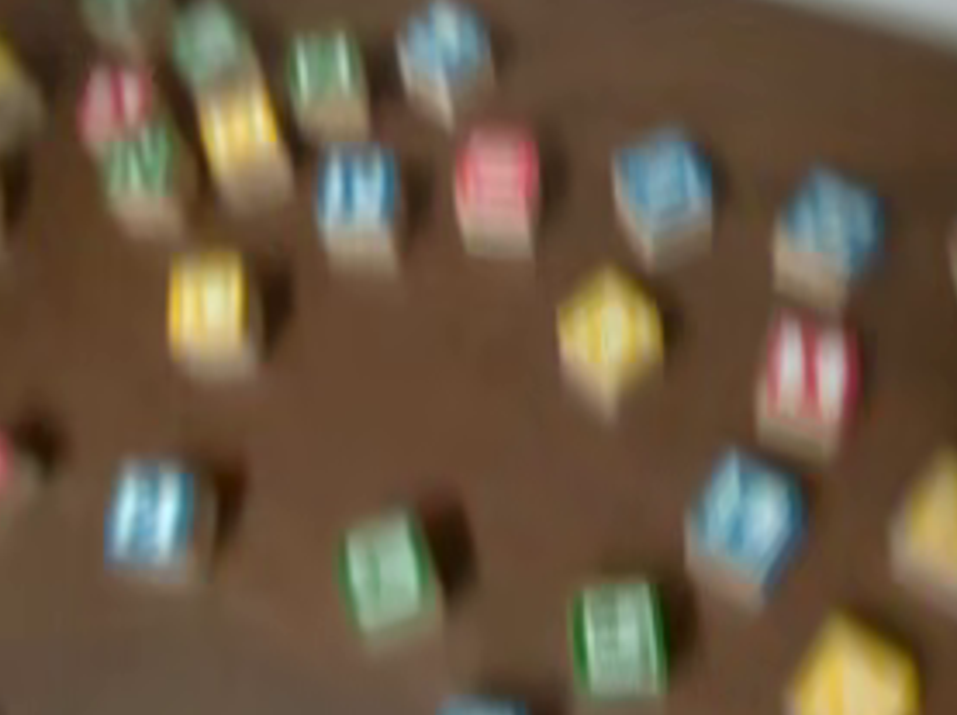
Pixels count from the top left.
- From the camera's view, to reach the yellow-faced cube located at 855,689, which way must the green block located at 616,630 travel horizontally?
- Right
- Hey, can you tell me if the green block located at 616,630 is narrower than 72 millimeters? Reply YES or NO.
- YES
